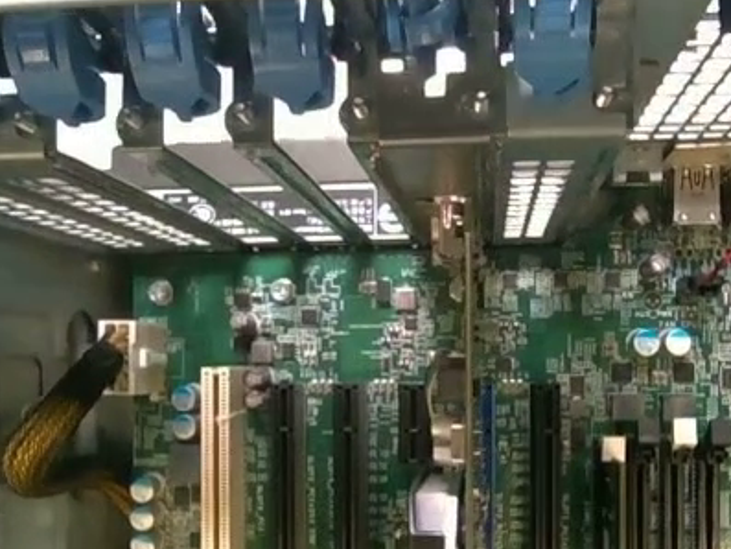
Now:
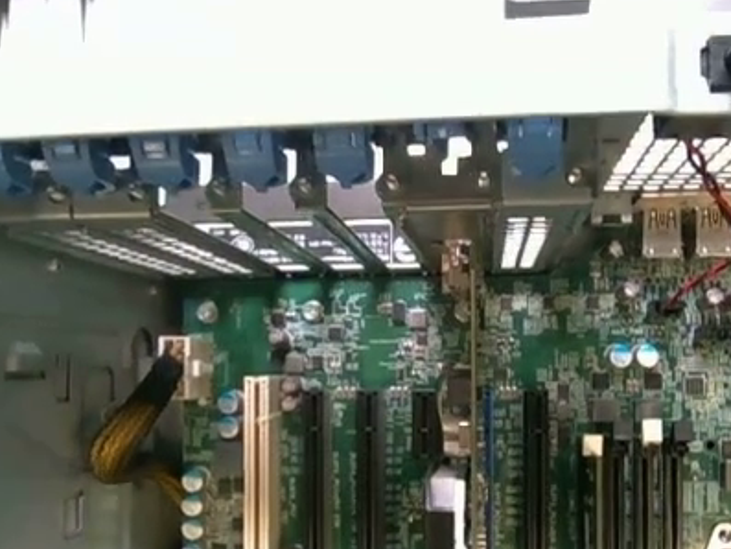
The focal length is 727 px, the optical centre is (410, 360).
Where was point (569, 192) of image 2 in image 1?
[597, 119]
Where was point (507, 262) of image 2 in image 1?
[511, 230]
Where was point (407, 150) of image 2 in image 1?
[380, 66]
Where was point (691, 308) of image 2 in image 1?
[730, 286]
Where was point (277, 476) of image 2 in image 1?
[241, 484]
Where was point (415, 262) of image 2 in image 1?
[402, 233]
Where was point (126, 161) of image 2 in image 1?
[10, 84]
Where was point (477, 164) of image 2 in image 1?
[473, 84]
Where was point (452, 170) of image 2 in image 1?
[439, 90]
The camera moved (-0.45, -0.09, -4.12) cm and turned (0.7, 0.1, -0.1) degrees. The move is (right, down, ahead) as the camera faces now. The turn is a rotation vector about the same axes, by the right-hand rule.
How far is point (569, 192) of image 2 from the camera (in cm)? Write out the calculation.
Match in image 1: (597, 119)
Lens distortion: small
Without the rotation = (597, 119) rotated by (-0.7, -0.1, 0.1) degrees = (595, 129)
Parallax in y = 129 - 192 = -63 px
Pixels from centre = 129 - 360 = -231 px
Depth = (focal length × move down - pixels from centre × move ahead) / parallax = (727 × (-0.09) - (-231) × (-4.12)) / (-63) = (-65.43 - 951.72) / (-63) = -1017.15 / (-63) = 16.1 cm
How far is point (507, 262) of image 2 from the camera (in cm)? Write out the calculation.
Match in image 1: (511, 230)
Lens distortion: small
Without the rotation = (511, 230) rotated by (-0.7, -0.1, 0.1) degrees = (510, 239)
Parallax in y = 239 - 262 = -23 px
Pixels from centre = 239 - 360 = -121 px
Depth = (focal length × move down - pixels from centre × move ahead) / parallax = (727 × (-0.09) - (-121) × (-4.12)) / (-23) = (-65.43 - 498.52) / (-23) = -563.95 / (-23) = 24.5 cm
